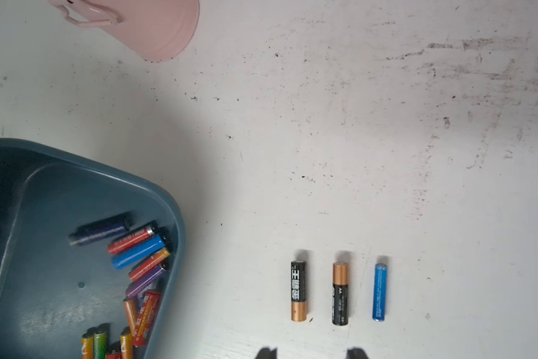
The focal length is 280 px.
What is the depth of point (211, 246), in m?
0.279
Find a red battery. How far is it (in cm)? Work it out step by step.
Location: (144, 233)
Edges: (108, 250), (154, 228)
Size in the image = sqrt((154 - 108)**2 + (250 - 228)**2) = 51 px
Actual size ~ 5.4 cm
Distance from the camera = focal length * actual size / size in the image = 280 * 5.4 / 51 = 29.6 cm
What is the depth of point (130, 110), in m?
0.308
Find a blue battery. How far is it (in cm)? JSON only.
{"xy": [379, 293], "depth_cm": 23.2}
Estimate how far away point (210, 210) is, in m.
0.280
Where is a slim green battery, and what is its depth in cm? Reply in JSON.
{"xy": [100, 336], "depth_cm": 28.7}
